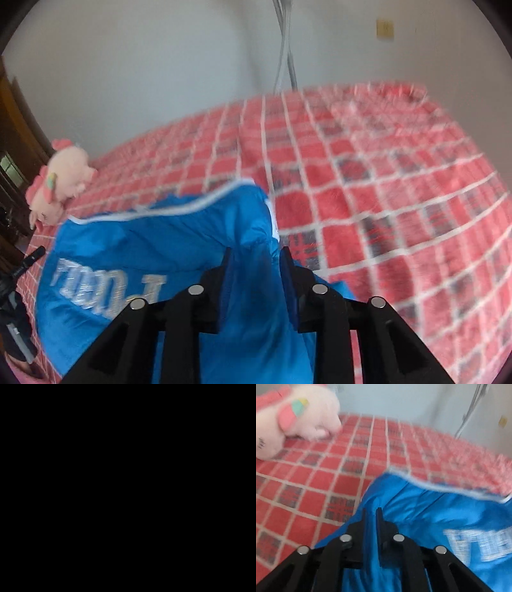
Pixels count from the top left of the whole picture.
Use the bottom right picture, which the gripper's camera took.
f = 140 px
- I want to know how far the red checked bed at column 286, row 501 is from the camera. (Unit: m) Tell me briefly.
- Approximately 0.190 meters.
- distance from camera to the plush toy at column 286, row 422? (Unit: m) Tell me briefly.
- 0.202 meters or so.
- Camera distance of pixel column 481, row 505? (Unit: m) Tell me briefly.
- About 0.216 meters.
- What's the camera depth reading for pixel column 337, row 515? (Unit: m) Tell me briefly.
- 0.201 meters or so.
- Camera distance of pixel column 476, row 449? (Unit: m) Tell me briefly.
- Estimated at 0.500 meters.
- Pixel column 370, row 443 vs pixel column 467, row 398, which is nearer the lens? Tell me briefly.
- It looks like pixel column 370, row 443 is nearer.
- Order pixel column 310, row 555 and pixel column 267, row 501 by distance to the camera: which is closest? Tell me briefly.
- It's pixel column 310, row 555.
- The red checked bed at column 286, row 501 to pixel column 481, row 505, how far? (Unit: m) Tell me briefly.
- About 0.364 meters.
